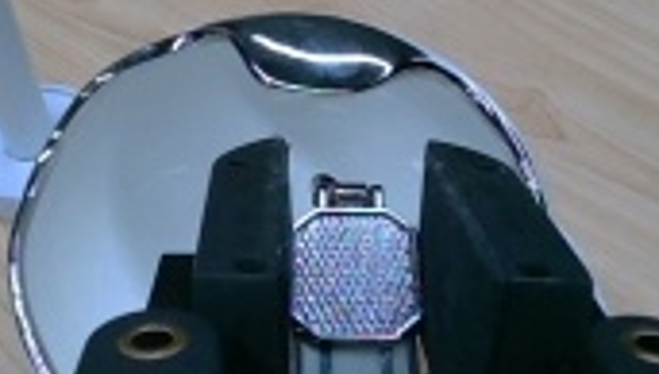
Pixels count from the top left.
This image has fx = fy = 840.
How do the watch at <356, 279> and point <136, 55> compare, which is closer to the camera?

the watch at <356, 279>

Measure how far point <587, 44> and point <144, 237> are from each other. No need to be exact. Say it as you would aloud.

twenty-two centimetres

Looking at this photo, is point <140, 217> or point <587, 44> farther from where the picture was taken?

point <587, 44>

